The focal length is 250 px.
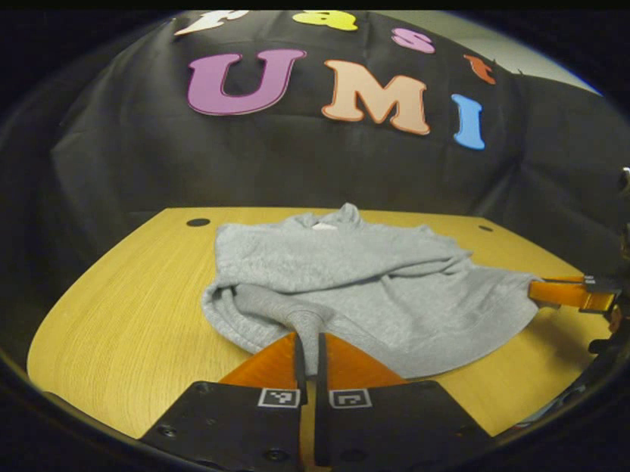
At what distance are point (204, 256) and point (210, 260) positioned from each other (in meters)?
0.017

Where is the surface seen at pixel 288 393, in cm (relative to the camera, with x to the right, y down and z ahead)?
(-0.9, 6.2, 6.7)

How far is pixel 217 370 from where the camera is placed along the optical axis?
6.06 inches

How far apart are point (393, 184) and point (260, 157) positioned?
0.401 meters

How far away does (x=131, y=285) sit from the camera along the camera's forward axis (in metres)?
0.244

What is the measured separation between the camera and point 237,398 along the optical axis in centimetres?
6.2

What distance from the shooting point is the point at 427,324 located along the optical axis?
21.6cm

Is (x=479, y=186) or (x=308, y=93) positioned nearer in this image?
(x=308, y=93)

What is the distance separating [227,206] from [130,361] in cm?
52.7

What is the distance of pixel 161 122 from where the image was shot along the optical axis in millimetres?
452

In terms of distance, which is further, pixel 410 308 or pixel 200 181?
pixel 200 181

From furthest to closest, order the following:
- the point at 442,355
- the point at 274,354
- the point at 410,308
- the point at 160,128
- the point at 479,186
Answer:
the point at 479,186
the point at 160,128
the point at 410,308
the point at 442,355
the point at 274,354

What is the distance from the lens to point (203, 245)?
384 mm

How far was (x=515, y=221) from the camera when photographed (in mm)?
701

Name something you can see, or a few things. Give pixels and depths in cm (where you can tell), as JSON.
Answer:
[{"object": "grey sweatshirt", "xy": [353, 280]}, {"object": "wooden table", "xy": [133, 333], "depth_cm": 17.0}]

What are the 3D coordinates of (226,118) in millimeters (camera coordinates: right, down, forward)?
(-213, -329, 499)

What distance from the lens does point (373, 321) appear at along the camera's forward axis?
224 mm

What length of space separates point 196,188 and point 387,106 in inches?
22.82
